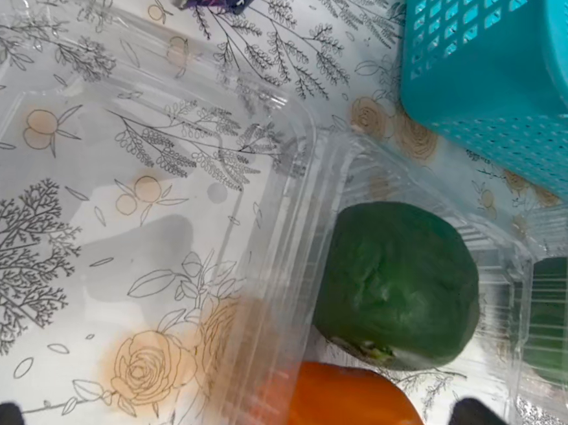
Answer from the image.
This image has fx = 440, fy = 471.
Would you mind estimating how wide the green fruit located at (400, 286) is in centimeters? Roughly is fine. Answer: 6 cm
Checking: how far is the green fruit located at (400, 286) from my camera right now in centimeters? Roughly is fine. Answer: 17 cm
